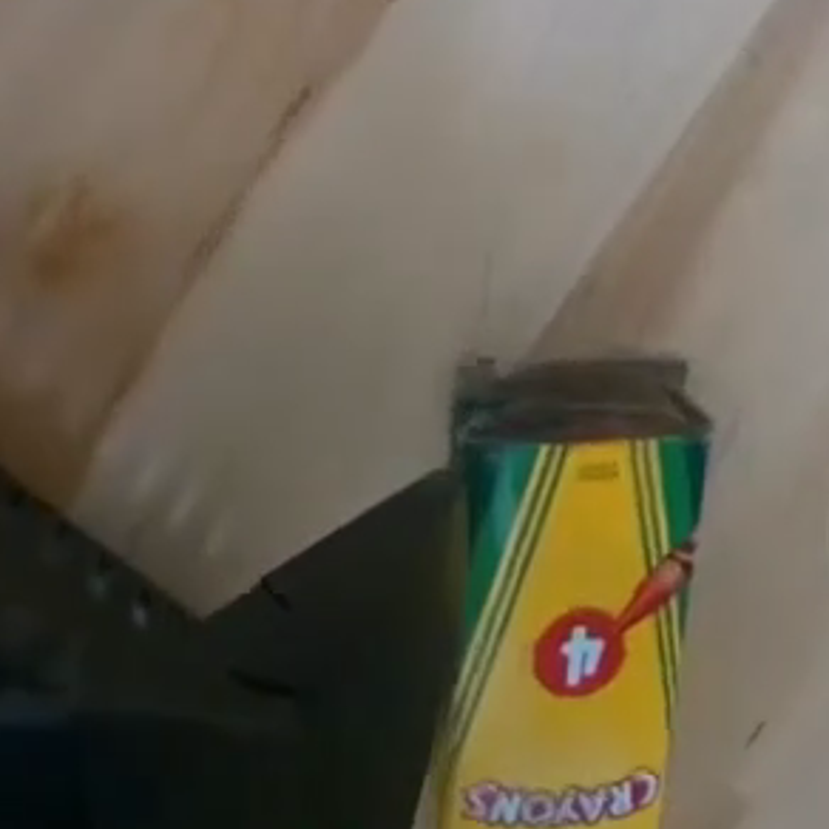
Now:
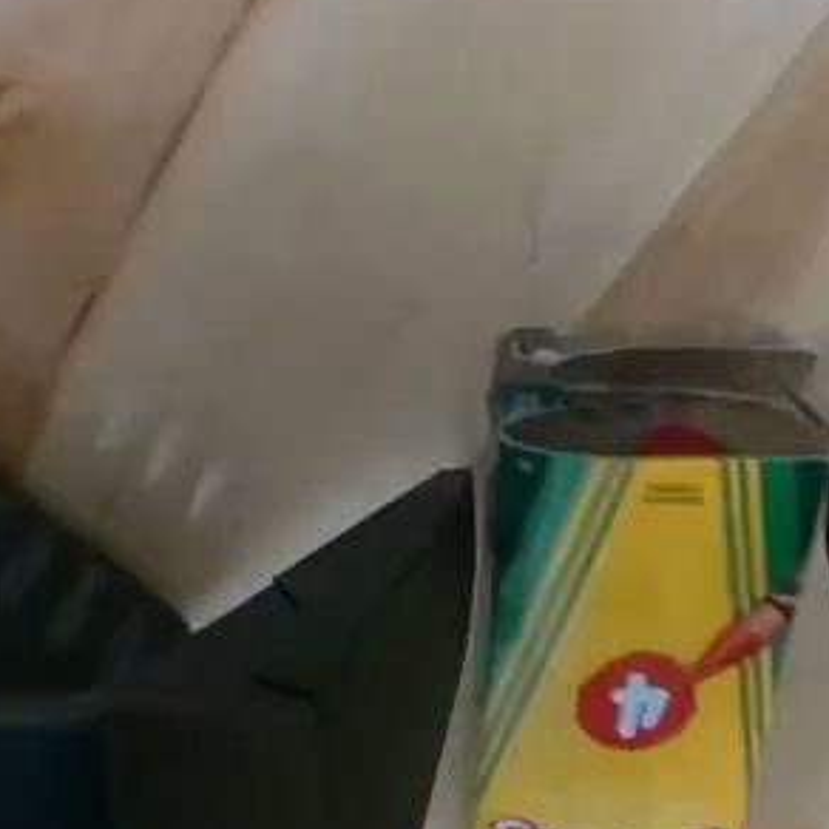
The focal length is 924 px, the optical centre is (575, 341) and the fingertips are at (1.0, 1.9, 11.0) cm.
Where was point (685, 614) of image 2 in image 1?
[611, 573]
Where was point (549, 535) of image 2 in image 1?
[506, 513]
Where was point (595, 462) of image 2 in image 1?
[539, 449]
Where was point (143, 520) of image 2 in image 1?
[165, 550]
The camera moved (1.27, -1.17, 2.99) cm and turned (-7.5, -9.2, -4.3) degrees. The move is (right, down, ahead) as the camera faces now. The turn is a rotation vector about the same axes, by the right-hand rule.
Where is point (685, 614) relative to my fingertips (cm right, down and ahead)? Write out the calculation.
Match in image 1: (611, 573)
Lens distortion: small
Without the rotation = (611, 573) rotated by (7.5, 9.2, 4.3) degrees = (746, 458)
Disparity in y = 458 − 614 = -156 px
Pixels from centre = 458 − 341 = 117 px
Depth = (focal length × move down − pixels from centre × move ahead) ÷ disparity = (924 × (-1.17) − 117 × 2.99) ÷ (-156) = (-1081.08 − 349.83) ÷ (-156) = -1430.91 ÷ (-156) = 9.2 cm
Right of the camera = (x − centre x) × depth ÷ focal length = (685 − 575) × 9.2 ÷ 924 = 1.1 cm
Down from the camera = (y − centre y) × depth ÷ focal length = (614 − 341) × 9.2 ÷ 924 = 2.7 cm
From the fingertips = (right, down, depth) − fingertips = (1.1, 2.7, 9.2) − (1.0, 1.9, 11.0) = (0.1, 0.8, -1.8) cm
If I closed now, would that point be between the fingertips? yes
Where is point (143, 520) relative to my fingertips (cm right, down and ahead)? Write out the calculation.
Match in image 1: (165, 550)
Lens distortion: small
Without the rotation = (165, 550) rotated by (7.5, 9.2, 4.3) degrees = (329, 394)
Disparity in x = 329 − 143 = 186 px
Pixels from centre = 329 − 575 = -246 px
Depth = (focal length × move right − pixels from centre × move ahead) ÷ disparity = (924 × 1.27 − (-246) × 2.99) ÷ 186 = (1173.48 − (-735.54)) ÷ 186 = 1909.02 ÷ 186 = 10.3 cm
Right of the camera = (x − centre x) × depth ÷ focal length = (143 − 575) × 10.3 ÷ 924 = -4.8 cm
Down from the camera = (y − centre y) × depth ÷ focal length = (520 − 341) × 10.3 ÷ 924 = 2.0 cm
From the fingertips = (right, down, depth) − fingertips = (-4.8, 2.0, 10.3) − (1.0, 1.9, 11.0) = (-5.8, 0.1, -0.7) cm
If I closed now, would that point be between the fingertips? no
